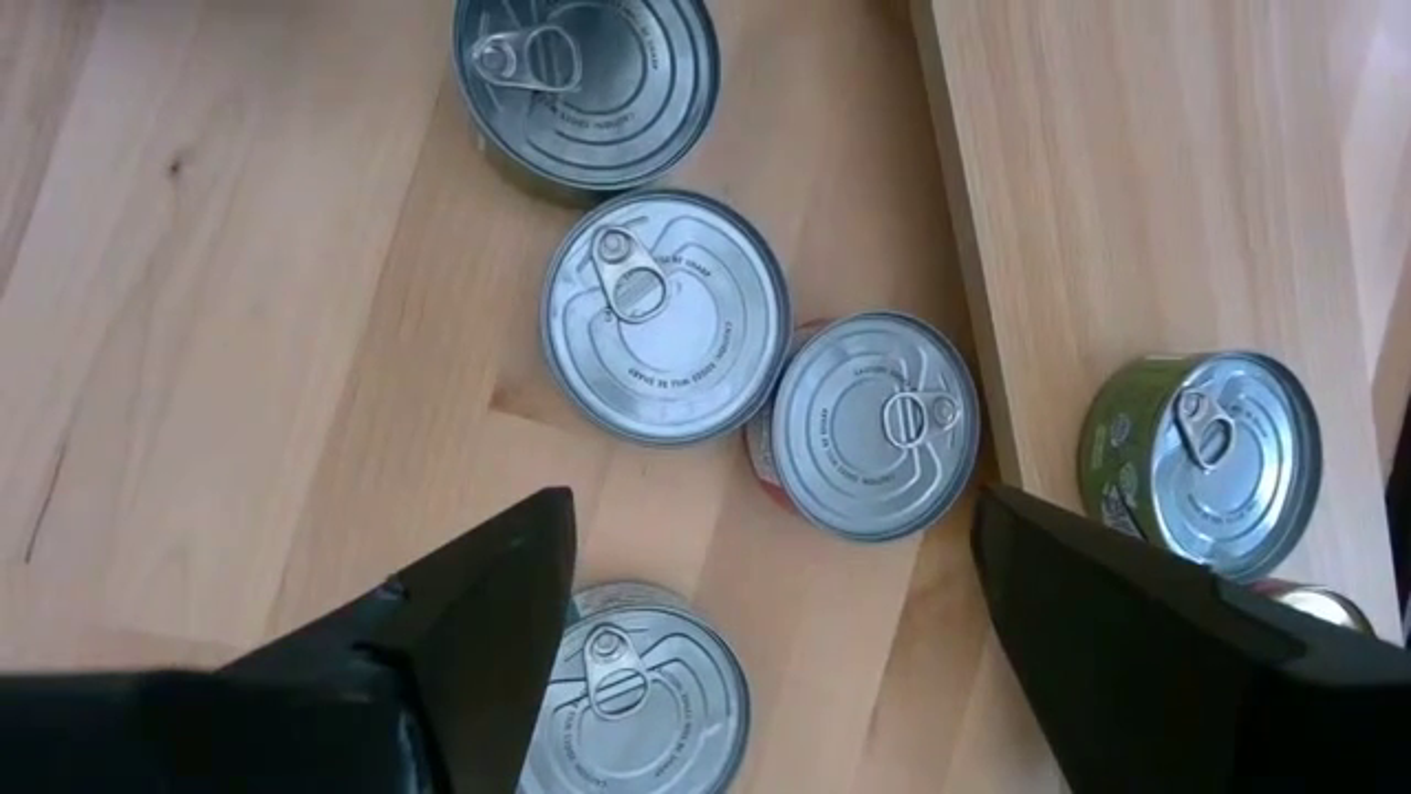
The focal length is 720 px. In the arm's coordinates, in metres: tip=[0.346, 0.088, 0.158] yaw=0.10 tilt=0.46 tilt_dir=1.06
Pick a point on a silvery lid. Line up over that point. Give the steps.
Silvery lid: pixel (874, 428)
Spot straight below the gripper: (601, 446)
Gap right in the picture: about 0.097 m
Gap up in the picture: about 0.007 m
Picture right, in the arm's axes = (cos(yaw), sin(yaw)) = (cos(0.10), sin(0.10)) = (0.995, 0.100)
Picture up, in the arm's axes = (-sin(yaw), cos(yaw)) = (-0.100, 0.995)
Move = gap right * picture right + gap up * picture up = 0.097 * (0.995, 0.100) + 0.007 * (-0.100, 0.995) = (0.096, 0.017) m
Goal = tip + move = (0.346, 0.088) + (0.096, 0.017) = (0.442, 0.105) m
Distance to move = sqrt(0.096^2 + 0.017^2) = 0.097 m
Lined up before the move (within 0.02 m)? 0.097 >= 0.02, so no
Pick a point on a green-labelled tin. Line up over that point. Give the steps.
Green-labelled tin: pixel (1202, 444)
Spot straight below the gripper: (601, 446)
Gap right in the picture: about 0.214 m
Gap up in the picture: about 0.003 m
Picture right, in the arm's axes = (cos(yaw), sin(yaw)) = (cos(0.10), sin(0.10)) = (0.995, 0.100)
Picture up, in the arm's axes = (-sin(yaw), cos(yaw)) = (-0.100, 0.995)
Move = gap right * picture right + gap up * picture up = 0.214 * (0.995, 0.100) + 0.003 * (-0.100, 0.995) = (0.213, 0.024) m
Goal = tip + move = (0.346, 0.088) + (0.213, 0.024) = (0.559, 0.112) m
Distance to move = sqrt(0.213^2 + 0.024^2) = 0.214 m
Lined up before the move (within 0.02 m)? 0.214 >= 0.02, so no
